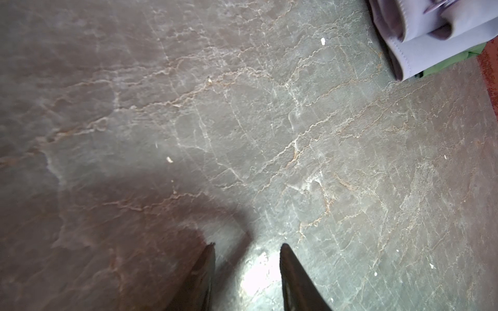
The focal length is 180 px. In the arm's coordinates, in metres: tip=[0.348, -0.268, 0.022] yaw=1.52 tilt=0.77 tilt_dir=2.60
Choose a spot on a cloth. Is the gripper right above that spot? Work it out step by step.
Cloth: pixel (422, 38)
Going straight down, the gripper lands at: (239, 246)
Error right in the picture: about 0.216 m
Error up in the picture: about 0.193 m
Picture right, in the arm's axes = (cos(yaw), sin(yaw)) = (cos(1.52), sin(1.52)) = (0.051, 0.999)
Picture up, in the arm's axes = (-sin(yaw), cos(yaw)) = (-0.999, 0.051)
Move = error right * picture right + error up * picture up = 0.216 * (0.051, 0.999) + 0.193 * (-0.999, 0.051) = (-0.182, 0.226) m
Goal = tip + move = (0.348, -0.268) + (-0.182, 0.226) = (0.166, -0.042) m
Length of the move = sqrt((-0.182)^2 + 0.226^2) = 0.290 m
Lined up (within 0.02 m)? 0.290 >= 0.02, so no
